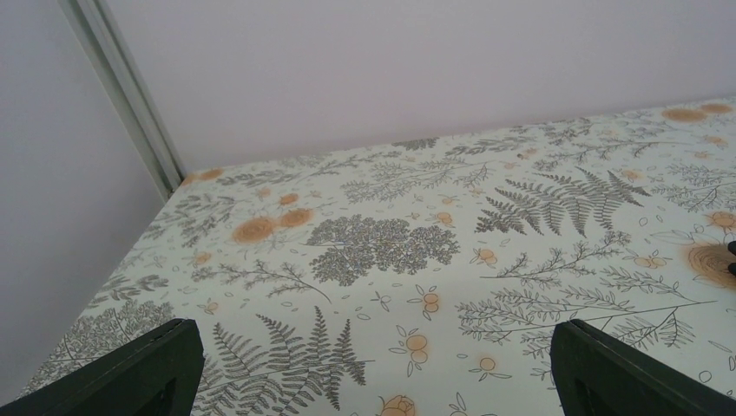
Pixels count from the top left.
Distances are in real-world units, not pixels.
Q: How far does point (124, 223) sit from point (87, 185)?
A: 6.0 centimetres
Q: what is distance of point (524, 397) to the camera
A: 19.5 centimetres
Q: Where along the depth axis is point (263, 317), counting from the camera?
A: 26.6 centimetres
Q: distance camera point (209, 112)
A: 46.5 centimetres
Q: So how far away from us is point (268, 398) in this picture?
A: 21.5 centimetres
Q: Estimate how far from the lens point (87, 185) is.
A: 37.2 centimetres
